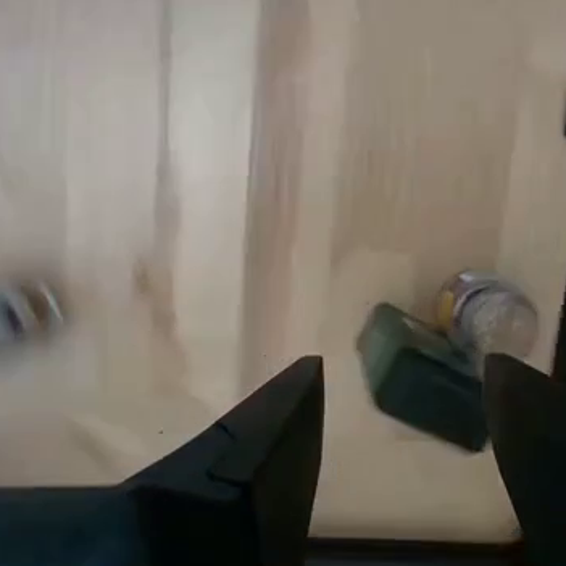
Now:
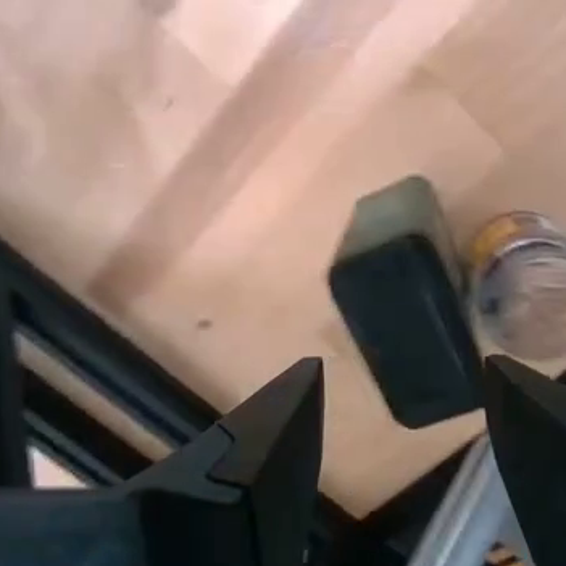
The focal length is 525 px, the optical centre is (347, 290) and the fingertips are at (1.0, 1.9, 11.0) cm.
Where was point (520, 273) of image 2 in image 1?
[474, 319]
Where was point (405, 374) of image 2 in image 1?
[453, 420]
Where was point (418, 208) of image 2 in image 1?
[395, 329]
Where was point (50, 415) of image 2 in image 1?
out of view
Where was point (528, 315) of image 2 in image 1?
[493, 339]
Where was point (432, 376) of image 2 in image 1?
[470, 415]
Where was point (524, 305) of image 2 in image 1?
[488, 337]
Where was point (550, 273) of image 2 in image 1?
[490, 308]
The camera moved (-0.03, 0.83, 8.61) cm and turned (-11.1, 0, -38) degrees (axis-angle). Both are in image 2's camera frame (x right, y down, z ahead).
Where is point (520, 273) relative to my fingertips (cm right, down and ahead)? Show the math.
Match in image 1: (474, 319)
Lens distortion: small
Without the rotation = (474, 319) rotated by (11.1, 0, 38) degrees = (461, 296)
Parallax in x = 461 - 520 = -59 px
Pixels from centre = 461 - 347 = 114 px
Depth = (focal length · move right - pixels from centre · move ahead) / parallax = (525 · (-0.03) - 114 · 8.61) / (-59) = (-15.75 - 981.54) / (-59) = -997.29 / (-59) = 16.9 cm
Right of the camera = (x - centre x) · depth / focal length = (520 - 347) · 16.9 / 525 = 5.6 cm
Down from the camera = (y - centre y) · depth / focal length = (273 - 290) · 16.9 / 525 = -0.5 cm
From the fingertips = (right, down, depth) - fingertips = (5.6, -0.5, 16.9) - (1.0, 1.9, 11.0) = (4.6, -2.4, 5.9) cm
Between the fingers? no
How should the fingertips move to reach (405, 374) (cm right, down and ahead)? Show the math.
Match in image 1: (453, 420)
Lens distortion: small
Without the rotation = (453, 420) rotated by (11.1, 0, 38) degrees = (382, 359)
Parallax in x = 382 - 405 = -23 px
Pixels from centre = 382 - 347 = 35 px
Depth = (focal length · move right - pixels from centre · move ahead) / parallax = (525 · (-0.03) - 35 · 8.61) / (-23) = (-15.75 - 301.35) / (-23) = -317.1 / (-23) = 13.8 cm
Right of the camera = (x - centre x) · depth / focal length = (405 - 347) · 13.8 / 525 = 1.5 cm
Down from the camera = (y - centre y) · depth / focal length = (374 - 290) · 13.8 / 525 = 2.2 cm
From the fingertips = (right, down, depth) - fingertips = (1.5, 2.2, 13.8) - (1.0, 1.9, 11.0) = (0.5, 0.3, 2.8) cm
Between the fingers? no
